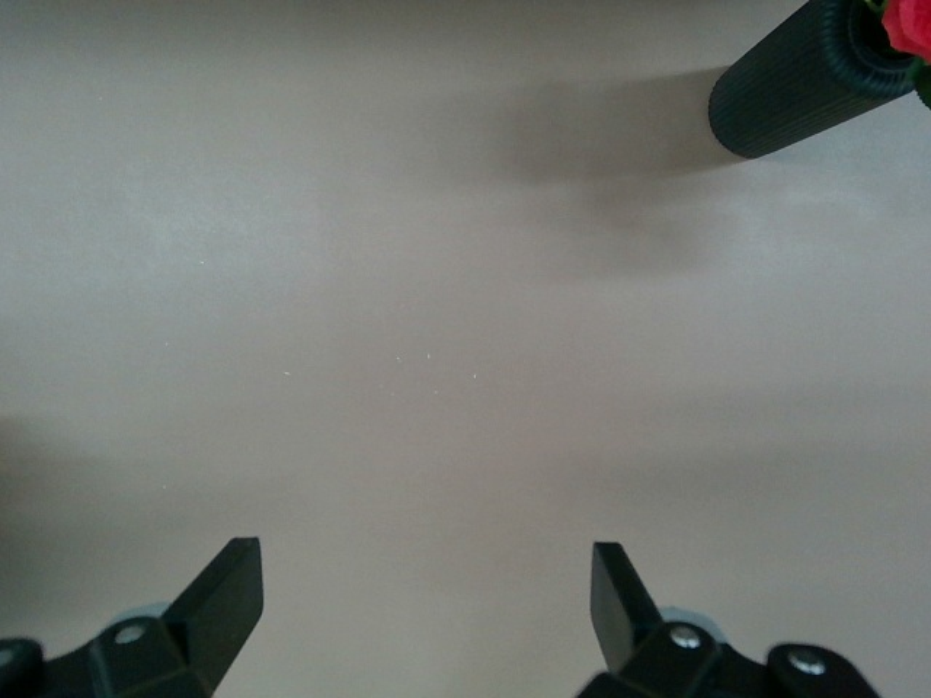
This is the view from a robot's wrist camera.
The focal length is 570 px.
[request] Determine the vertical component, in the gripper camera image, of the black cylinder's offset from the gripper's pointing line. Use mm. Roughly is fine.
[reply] up: 234 mm
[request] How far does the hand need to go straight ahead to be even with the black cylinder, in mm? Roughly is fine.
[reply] 259 mm
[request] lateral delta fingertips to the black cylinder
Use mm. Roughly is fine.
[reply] right: 267 mm
